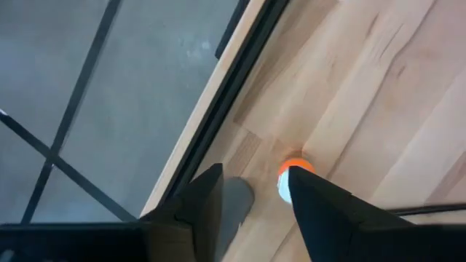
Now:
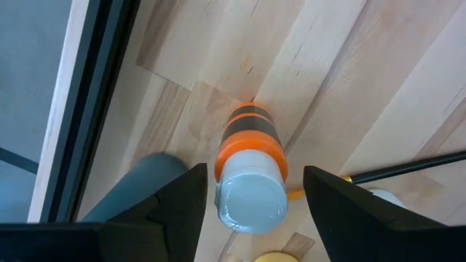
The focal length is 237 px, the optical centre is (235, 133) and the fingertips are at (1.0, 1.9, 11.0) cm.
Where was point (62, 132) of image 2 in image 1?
[182, 159]
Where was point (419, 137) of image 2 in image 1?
[425, 186]
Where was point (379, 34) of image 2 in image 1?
[386, 114]
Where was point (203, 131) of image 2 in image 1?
[267, 166]
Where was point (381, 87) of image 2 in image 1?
[391, 147]
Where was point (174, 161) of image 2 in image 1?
[245, 183]
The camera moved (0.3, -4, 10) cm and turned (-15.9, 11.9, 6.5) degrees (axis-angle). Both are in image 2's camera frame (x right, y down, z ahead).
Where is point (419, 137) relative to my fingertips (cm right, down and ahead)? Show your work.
Same point in image 1: (425, 186)
Lens distortion: small
Without the rotation = (425, 186) rotated by (15.9, -11.9, -6.5) degrees = (354, 101)
Disparity in x = 354 - 419 = -65 px
Pixels from centre = 354 - 235 = 119 px
Depth = (focal length · move right - pixels from centre · move ahead) / disparity = (237 · 0.3 - 119 · 10) / (-65) = (71.1 - 1190) / (-65) = -1118.9 / (-65) = 17.2 cm
Right of the camera ≈ 13.6 cm
Down from the camera ≈ 0.3 cm
Offset = (right, down, depth) - fingertips = (13.6, 0.3, 17.2) - (1.0, 1.9, 11.0) = (12.6, -1.6, 6.2) cm
If I closed now, would that point be between the fingertips? no
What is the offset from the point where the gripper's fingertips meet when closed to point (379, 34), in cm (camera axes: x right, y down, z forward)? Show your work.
Same point in image 1: (386, 114)
Lens distortion: small
Without the rotation = (386, 114) rotated by (15.9, -11.9, -6.5) degrees = (325, 36)
Disparity in x = 325 - 379 = -54 px
Pixels from centre = 325 - 235 = 90 px
Depth = (focal length · move right - pixels from centre · move ahead) / disparity = (237 · 0.3 - 90 · 10) / (-54) = (71.1 - 900) / (-54) = -828.9 / (-54) = 15.3 cm
Right of the camera ≈ 9.4 cm
Down from the camera ≈ -6.5 cm
Offset = (right, down, depth) - fingertips = (9.4, -6.5, 15.3) - (1.0, 1.9, 11.0) = (8.4, -8.4, 4.3) cm
If I closed now, would that point be between the fingertips? no
